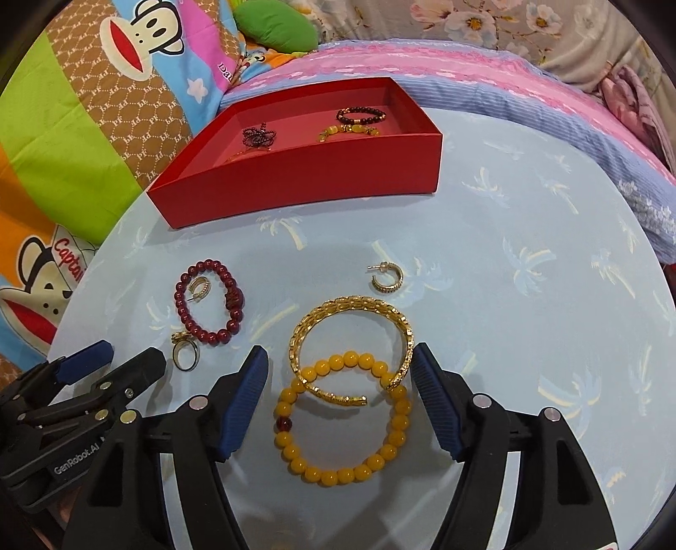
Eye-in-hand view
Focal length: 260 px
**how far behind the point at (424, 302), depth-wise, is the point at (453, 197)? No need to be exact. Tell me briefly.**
Roughly 4 cm farther from the camera.

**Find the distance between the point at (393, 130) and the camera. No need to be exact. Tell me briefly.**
Somewhere near 26 cm.

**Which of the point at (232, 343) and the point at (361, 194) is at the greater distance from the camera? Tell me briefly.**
the point at (361, 194)

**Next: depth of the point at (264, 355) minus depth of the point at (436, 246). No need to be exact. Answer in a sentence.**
Depth difference is -4 cm.

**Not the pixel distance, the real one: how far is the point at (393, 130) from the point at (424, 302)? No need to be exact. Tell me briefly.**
Around 22 cm, point to point.

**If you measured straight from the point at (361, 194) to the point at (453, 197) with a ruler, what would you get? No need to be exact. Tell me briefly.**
Best guess: 7 cm.

